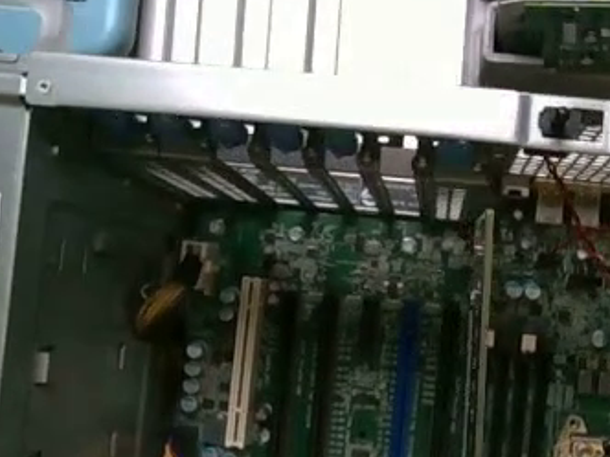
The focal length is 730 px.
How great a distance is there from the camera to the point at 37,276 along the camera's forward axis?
26.1 cm

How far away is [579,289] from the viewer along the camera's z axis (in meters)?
0.35

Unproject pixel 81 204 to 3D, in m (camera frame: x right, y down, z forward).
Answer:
(-0.082, -0.008, 0.287)

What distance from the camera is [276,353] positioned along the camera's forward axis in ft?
1.23

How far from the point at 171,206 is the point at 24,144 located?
12.9cm

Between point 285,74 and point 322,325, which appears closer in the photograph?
point 285,74

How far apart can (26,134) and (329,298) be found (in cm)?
17.1

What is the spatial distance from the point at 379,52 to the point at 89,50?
150mm

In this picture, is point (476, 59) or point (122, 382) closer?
point (122, 382)

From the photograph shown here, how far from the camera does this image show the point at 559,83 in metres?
0.38

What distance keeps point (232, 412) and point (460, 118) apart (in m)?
0.21

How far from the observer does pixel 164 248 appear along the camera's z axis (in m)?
0.37

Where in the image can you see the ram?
(480, 388)

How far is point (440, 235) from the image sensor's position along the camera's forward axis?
372mm

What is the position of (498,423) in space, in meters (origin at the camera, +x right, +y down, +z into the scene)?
(0.098, 0.099, 0.351)

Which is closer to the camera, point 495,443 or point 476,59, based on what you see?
point 495,443

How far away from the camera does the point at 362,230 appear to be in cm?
37.9

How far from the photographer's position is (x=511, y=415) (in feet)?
1.15
